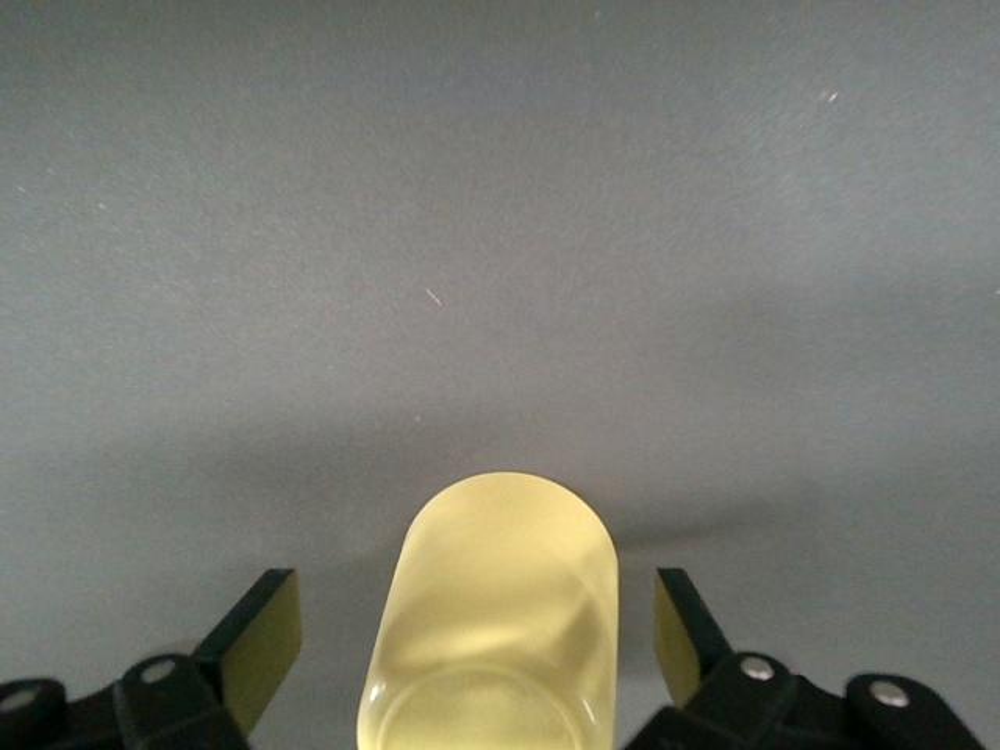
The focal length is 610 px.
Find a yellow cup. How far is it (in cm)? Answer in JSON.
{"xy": [494, 657], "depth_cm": 12.7}
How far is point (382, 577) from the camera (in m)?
0.215
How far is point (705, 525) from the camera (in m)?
0.206
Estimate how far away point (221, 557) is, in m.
0.216
